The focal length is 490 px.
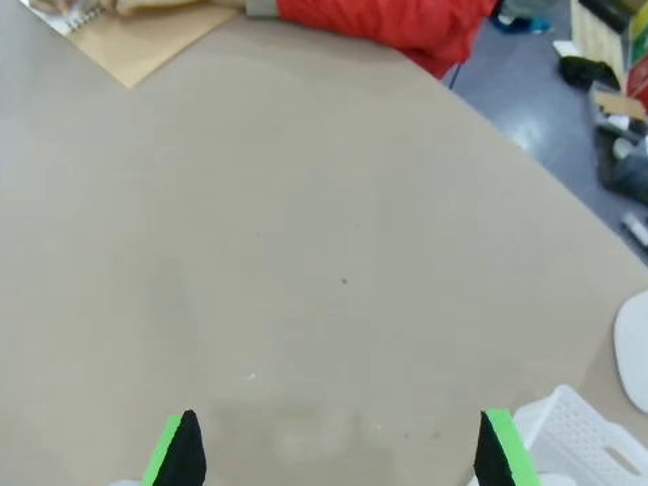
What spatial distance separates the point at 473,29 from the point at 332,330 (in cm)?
40.9

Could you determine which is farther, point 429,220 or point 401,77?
point 401,77

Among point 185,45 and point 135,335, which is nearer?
point 135,335

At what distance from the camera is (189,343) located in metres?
0.386

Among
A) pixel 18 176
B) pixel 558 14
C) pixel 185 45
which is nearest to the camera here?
pixel 18 176

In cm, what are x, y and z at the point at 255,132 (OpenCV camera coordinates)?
(-6.6, -10.7, 46.8)

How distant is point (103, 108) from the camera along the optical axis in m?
0.459

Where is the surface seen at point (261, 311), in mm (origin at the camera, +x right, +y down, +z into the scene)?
(-52, 56, 404)

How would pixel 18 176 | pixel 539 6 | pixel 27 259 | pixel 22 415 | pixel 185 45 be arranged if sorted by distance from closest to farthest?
pixel 22 415 → pixel 27 259 → pixel 18 176 → pixel 185 45 → pixel 539 6

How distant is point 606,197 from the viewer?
64.27 inches

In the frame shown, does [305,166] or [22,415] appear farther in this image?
[305,166]

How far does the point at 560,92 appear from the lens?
5.898ft

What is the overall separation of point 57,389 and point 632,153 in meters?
1.868

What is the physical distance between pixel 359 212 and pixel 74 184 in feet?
0.891

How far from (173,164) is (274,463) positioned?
0.923 ft

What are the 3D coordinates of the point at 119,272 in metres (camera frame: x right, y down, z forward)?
(-0.177, 0.022, 0.400)

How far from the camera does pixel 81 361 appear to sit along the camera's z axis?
367mm

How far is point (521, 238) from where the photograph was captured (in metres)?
0.464

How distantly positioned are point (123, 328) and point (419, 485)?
0.912 ft

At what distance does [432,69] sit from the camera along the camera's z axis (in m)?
0.618

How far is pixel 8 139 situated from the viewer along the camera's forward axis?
434 mm

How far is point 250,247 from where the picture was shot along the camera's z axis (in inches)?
16.66

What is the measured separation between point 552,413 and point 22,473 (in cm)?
45.0
